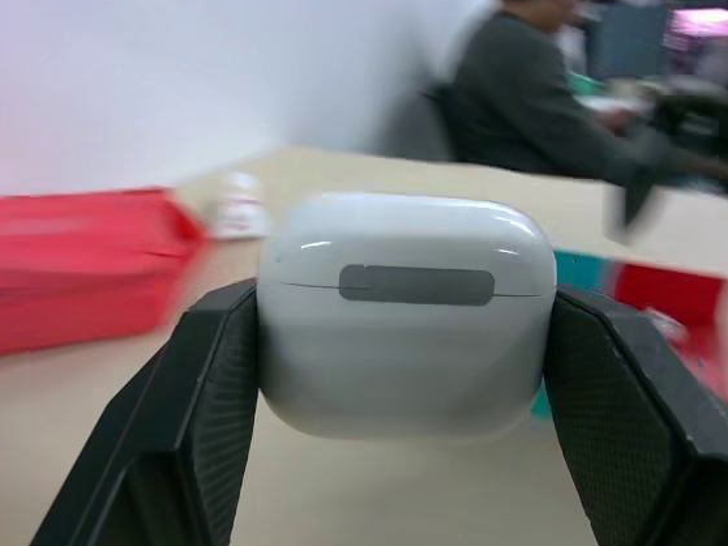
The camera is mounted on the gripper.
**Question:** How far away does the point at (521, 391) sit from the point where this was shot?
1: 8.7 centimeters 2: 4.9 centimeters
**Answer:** 1

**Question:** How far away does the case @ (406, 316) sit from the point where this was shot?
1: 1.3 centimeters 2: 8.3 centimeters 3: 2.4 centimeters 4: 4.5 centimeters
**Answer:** 2

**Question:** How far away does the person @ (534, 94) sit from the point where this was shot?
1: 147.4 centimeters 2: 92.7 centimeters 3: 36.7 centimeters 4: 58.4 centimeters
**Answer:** 2

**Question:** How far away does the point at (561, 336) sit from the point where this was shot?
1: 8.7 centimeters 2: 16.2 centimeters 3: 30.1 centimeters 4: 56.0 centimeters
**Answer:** 1

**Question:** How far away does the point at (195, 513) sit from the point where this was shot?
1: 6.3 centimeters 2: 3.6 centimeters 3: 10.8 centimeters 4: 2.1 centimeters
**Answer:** 1

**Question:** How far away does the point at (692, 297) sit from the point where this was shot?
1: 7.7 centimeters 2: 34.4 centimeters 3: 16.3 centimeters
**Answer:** 2

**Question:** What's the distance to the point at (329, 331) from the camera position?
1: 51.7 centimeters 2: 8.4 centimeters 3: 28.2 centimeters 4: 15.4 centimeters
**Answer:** 2

